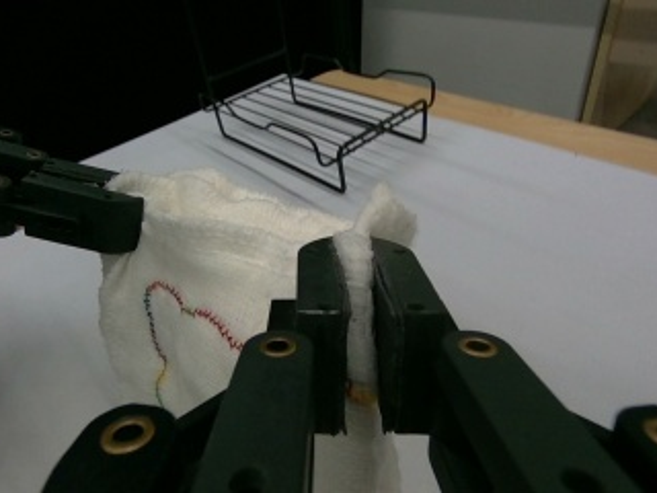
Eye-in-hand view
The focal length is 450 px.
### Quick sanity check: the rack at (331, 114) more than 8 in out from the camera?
yes

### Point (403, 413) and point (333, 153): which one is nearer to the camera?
point (403, 413)

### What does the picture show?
Robot grippers holding up a white stitched cloth in front of a black wire rack on a white table.

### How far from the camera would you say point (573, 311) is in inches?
10.1 in

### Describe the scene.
Two dark robot grippers hold a white cloth with a multicoloured stitched outline on it. Behind the cloth, a black wire rack stands on a white tabletop. The background is black on the left, with a pale grey surface on the right.

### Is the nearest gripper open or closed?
Closed on the cloth.

